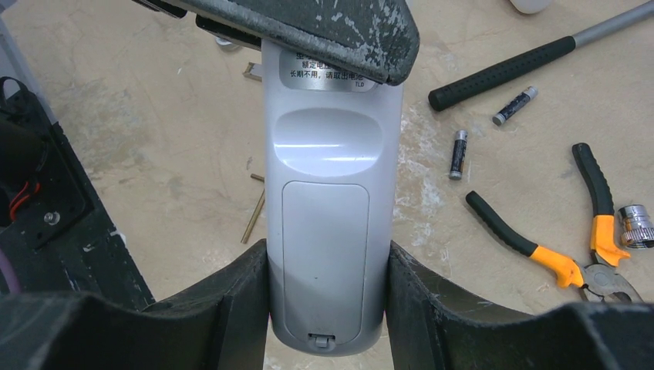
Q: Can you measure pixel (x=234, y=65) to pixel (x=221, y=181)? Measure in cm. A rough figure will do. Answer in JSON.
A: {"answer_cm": 13}
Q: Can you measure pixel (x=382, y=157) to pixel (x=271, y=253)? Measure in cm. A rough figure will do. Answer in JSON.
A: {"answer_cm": 5}
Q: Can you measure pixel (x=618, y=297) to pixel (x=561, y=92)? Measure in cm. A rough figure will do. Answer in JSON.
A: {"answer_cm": 17}
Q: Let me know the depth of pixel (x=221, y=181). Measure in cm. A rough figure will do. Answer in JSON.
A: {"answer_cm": 32}
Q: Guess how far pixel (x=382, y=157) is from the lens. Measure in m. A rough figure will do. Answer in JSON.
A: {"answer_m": 0.10}
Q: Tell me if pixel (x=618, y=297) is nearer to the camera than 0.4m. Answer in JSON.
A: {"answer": true}
